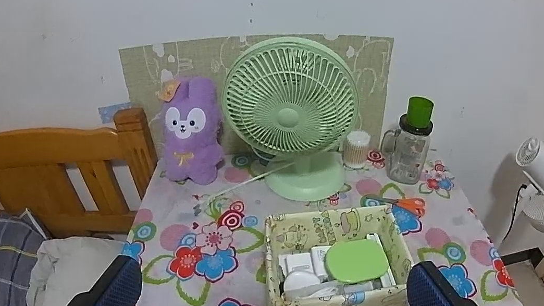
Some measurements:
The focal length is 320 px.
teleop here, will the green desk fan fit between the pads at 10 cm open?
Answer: No.
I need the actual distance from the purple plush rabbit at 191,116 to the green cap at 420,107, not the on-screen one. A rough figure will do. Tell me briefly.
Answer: Just about 45 cm.
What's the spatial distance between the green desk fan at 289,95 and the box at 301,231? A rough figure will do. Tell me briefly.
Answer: Estimated: 21 cm.
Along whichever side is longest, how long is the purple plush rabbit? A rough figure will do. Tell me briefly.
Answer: 22 cm or so.
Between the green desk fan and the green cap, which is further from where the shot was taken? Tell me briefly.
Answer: The green cap is more distant.
